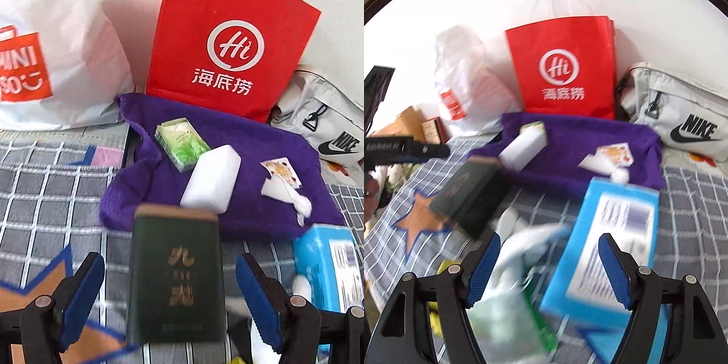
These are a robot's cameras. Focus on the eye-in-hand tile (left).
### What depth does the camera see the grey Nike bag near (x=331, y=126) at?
Roughly 37.9 centimetres from the viewpoint.

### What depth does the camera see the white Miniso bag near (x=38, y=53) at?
Roughly 17.4 centimetres from the viewpoint.

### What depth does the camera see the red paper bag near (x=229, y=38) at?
Roughly 26.8 centimetres from the viewpoint.

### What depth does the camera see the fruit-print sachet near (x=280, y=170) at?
Roughly 36.2 centimetres from the viewpoint.

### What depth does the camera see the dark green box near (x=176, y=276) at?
Roughly 16.5 centimetres from the viewpoint.

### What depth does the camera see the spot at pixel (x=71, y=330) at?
Roughly 6.1 centimetres from the viewpoint.

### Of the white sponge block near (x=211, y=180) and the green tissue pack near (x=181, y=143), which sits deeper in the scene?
The green tissue pack lies farther out.

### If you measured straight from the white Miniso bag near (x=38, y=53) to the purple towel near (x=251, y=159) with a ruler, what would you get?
roughly 34.1 centimetres

